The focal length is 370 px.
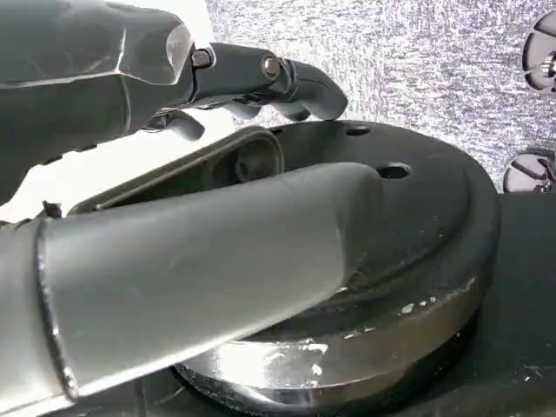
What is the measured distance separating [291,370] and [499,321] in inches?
2.90

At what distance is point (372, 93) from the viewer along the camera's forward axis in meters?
0.87

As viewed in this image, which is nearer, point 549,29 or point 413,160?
point 413,160

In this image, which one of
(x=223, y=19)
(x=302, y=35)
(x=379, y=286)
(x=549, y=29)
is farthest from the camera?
(x=223, y=19)

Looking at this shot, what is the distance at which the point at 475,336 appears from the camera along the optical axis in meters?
0.11

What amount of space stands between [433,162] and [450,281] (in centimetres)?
4.3

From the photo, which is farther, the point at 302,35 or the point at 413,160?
the point at 302,35

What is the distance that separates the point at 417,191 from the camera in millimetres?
102

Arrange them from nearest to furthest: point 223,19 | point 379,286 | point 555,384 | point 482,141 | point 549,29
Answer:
point 379,286
point 555,384
point 549,29
point 482,141
point 223,19

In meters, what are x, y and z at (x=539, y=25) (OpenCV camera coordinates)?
(0.372, -0.262, 0.557)

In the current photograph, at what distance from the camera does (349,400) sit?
98 millimetres

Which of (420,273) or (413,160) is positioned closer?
(420,273)

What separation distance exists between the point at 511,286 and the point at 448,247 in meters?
0.06

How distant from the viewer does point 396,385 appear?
99 millimetres

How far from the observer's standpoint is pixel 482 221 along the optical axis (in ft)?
0.32

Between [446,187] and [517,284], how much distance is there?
52 millimetres

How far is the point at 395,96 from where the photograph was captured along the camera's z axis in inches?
32.46

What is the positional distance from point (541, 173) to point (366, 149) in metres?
0.67

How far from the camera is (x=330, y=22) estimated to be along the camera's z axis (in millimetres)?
872

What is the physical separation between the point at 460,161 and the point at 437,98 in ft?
2.34

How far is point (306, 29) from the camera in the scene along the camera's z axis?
3.069 feet

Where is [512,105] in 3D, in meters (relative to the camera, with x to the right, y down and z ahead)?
(0.395, -0.175, 0.657)

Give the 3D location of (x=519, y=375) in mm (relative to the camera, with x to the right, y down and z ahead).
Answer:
(63, 44, 102)
